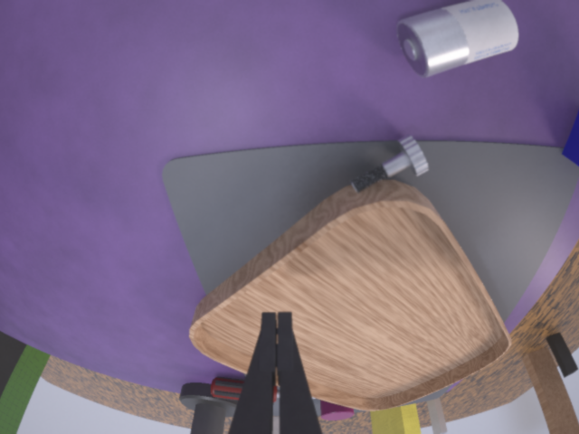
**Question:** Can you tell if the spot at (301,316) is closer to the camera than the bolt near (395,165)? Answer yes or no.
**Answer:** No

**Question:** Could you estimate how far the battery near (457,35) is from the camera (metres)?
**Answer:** Somewhere near 0.08 metres.

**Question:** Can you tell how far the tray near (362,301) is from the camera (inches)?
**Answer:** The camera is 8 inches from the tray near (362,301).

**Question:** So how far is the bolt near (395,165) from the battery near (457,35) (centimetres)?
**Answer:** Close to 6 centimetres.

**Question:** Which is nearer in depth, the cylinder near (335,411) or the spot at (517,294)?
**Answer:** The spot at (517,294), I think.

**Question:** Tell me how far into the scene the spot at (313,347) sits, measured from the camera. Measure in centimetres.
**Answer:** I'd estimate 23 centimetres.

